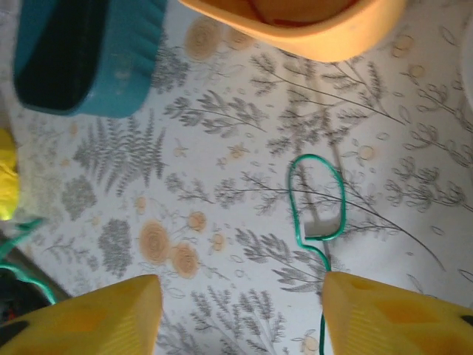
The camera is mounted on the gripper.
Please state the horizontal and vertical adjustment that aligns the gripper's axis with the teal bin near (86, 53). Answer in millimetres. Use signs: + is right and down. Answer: [-181, -61]
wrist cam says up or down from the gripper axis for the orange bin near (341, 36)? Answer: up
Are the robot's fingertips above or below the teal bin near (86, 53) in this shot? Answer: below
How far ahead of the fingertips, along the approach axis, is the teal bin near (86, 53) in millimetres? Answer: 304
